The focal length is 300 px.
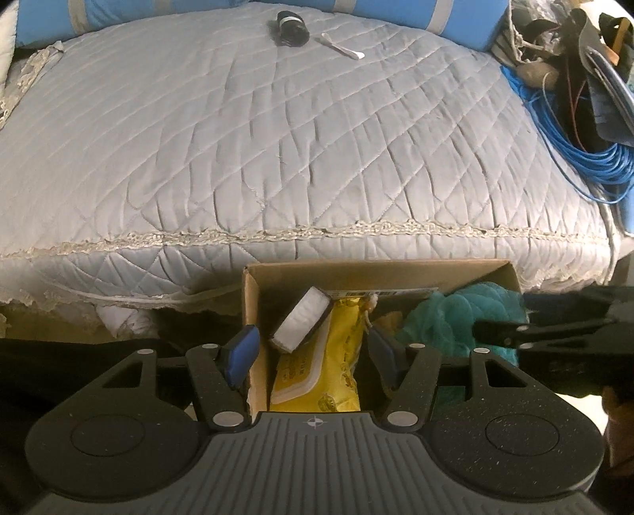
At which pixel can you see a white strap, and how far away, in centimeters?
(341, 48), 39.4 centimeters

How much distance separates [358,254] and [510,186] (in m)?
0.254

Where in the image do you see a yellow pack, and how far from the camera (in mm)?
(317, 365), 217 mm

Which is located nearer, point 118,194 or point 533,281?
point 118,194

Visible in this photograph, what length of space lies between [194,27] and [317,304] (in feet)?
1.795

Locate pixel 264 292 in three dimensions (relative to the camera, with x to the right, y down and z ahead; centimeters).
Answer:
(-4.4, 2.4, 25.3)

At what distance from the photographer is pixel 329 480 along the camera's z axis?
0.138 feet

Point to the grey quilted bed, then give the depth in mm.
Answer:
(277, 138), 290 mm

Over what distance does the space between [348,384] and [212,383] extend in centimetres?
15.3

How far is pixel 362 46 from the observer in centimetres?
41.9

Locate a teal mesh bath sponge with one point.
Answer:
[455,317]

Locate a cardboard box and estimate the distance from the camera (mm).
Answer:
(373, 274), 248 mm

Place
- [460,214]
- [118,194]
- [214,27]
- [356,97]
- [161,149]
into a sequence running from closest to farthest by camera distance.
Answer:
[118,194] → [161,149] → [460,214] → [356,97] → [214,27]

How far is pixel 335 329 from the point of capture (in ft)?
0.814

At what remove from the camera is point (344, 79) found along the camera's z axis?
361mm

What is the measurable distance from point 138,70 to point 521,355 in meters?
0.550

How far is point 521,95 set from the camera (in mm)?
474

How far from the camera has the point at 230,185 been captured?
263 mm

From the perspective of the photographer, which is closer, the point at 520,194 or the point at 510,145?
the point at 520,194

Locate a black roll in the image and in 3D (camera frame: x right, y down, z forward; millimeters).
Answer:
(291, 27), at (-38, -385, 364)

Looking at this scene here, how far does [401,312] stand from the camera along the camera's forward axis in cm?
29.2

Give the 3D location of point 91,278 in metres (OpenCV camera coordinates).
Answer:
(-0.236, 0.015, 0.246)

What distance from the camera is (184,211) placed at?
0.823 feet
